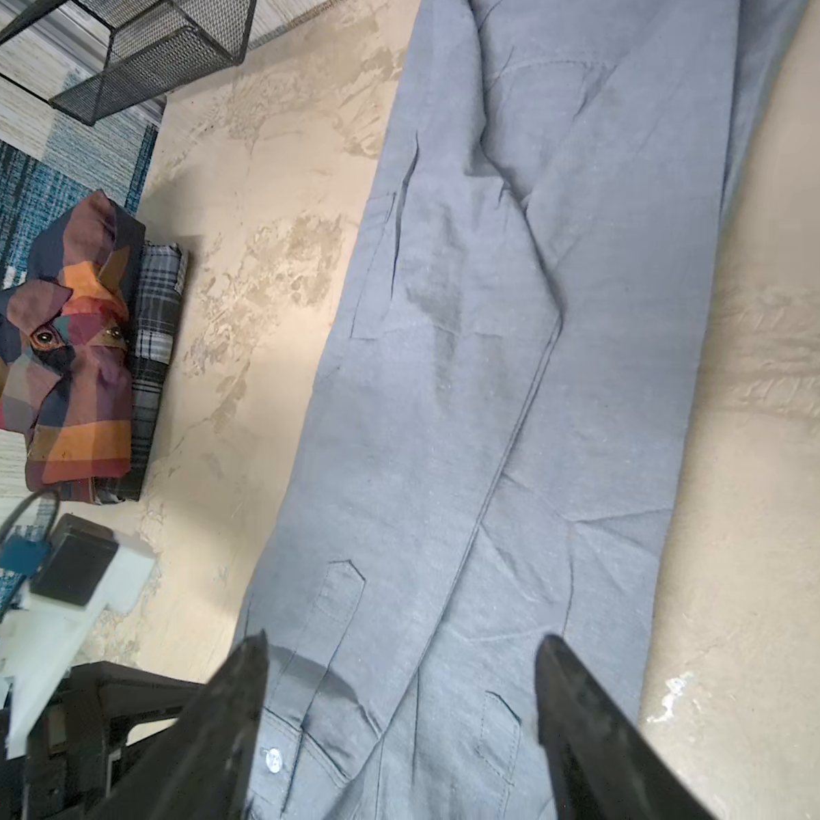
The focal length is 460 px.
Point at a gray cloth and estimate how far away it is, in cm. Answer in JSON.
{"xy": [482, 497], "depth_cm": 27.8}
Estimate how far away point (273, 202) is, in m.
0.463
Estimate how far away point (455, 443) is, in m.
0.294
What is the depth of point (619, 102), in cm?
27.7
